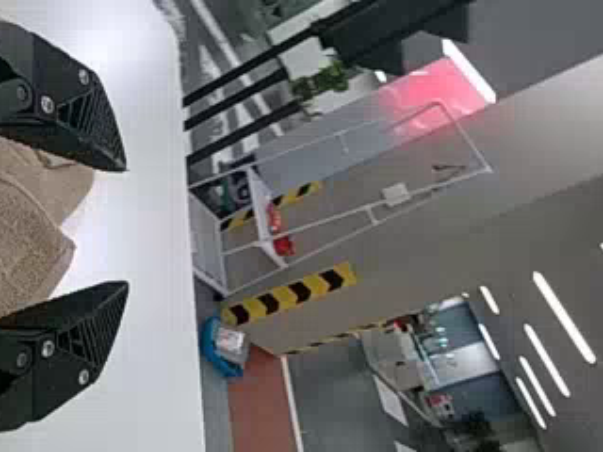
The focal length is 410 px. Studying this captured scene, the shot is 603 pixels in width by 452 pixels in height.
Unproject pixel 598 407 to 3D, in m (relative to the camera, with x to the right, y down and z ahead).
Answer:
(3.891, 2.397, 5.662)

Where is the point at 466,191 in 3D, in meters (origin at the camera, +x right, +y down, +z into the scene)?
(0.823, -0.176, 2.117)

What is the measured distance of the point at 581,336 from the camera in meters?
5.19

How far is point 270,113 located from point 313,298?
1047 mm

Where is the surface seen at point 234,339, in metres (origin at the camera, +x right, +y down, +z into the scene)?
(-0.345, 0.582, 2.072)

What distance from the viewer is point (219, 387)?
6.594 ft

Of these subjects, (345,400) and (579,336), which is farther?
(579,336)

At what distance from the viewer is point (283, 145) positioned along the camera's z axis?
9.051 feet

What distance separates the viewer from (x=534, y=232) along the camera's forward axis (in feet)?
7.18

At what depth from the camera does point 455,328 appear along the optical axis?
1325.0 cm

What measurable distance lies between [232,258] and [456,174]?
1.34 m

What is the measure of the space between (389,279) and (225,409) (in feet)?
3.55

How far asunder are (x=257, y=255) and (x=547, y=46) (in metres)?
2.80

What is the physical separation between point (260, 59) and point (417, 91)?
3.560ft

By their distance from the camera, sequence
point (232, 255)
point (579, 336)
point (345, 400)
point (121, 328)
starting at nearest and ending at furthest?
point (121, 328)
point (232, 255)
point (345, 400)
point (579, 336)

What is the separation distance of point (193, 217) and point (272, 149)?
0.79 m

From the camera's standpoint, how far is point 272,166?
269.4 centimetres

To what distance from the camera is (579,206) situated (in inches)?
81.86

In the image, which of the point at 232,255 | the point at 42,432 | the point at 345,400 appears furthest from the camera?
the point at 345,400

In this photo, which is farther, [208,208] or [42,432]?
[208,208]

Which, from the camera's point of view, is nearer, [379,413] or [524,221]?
[524,221]

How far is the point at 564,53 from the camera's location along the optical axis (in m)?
3.10

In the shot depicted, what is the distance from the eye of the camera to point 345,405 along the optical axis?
4.15m
